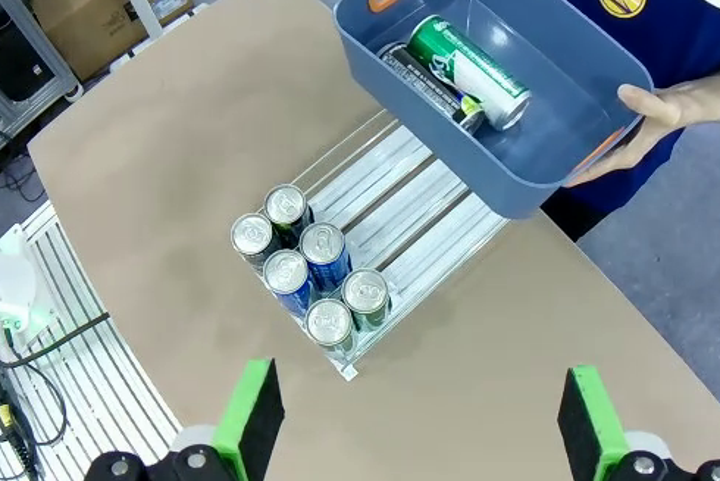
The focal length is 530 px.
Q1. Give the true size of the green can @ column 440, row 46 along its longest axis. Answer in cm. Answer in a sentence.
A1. The real-world length of the green can @ column 440, row 46 comes to approximately 13.6 cm.

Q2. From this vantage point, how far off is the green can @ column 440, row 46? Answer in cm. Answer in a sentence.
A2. From where the picture was taken, the green can @ column 440, row 46 is about 49.8 cm away.

